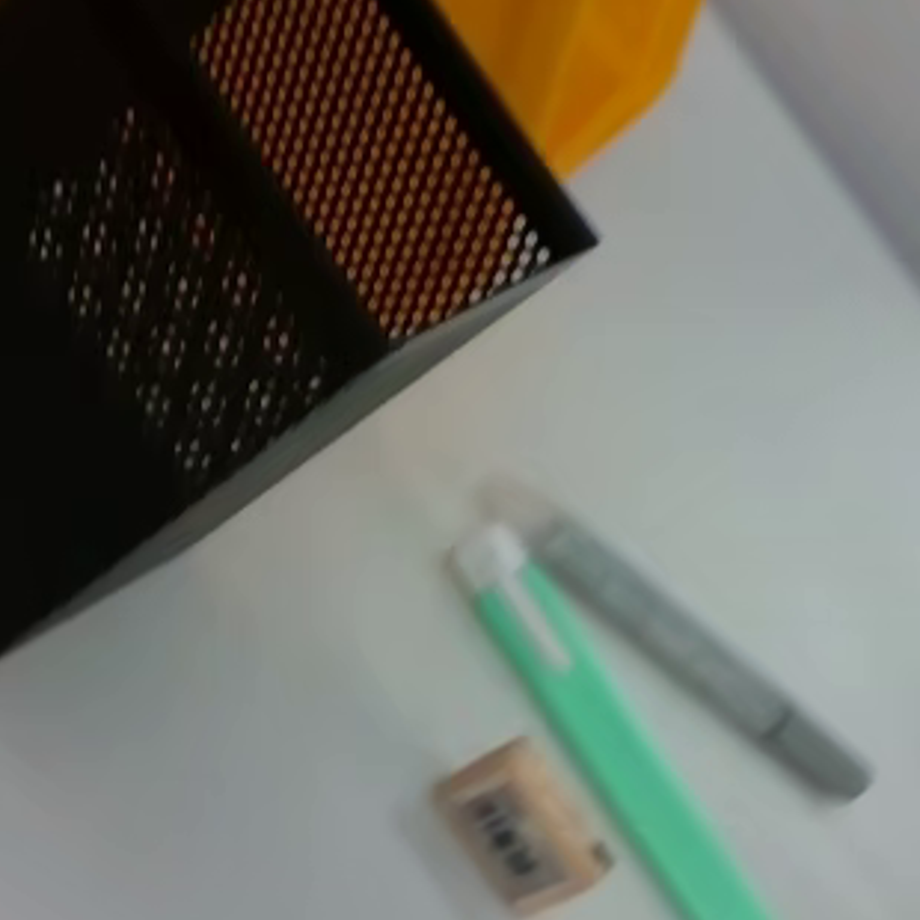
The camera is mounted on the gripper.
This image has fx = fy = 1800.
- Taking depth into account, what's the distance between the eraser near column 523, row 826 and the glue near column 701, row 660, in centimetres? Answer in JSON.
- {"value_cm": 10.7}
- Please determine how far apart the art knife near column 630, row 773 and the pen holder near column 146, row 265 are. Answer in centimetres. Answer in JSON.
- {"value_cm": 19.9}
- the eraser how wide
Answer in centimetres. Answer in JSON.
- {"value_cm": 2.5}
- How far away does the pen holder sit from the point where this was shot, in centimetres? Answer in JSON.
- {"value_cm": 24.7}
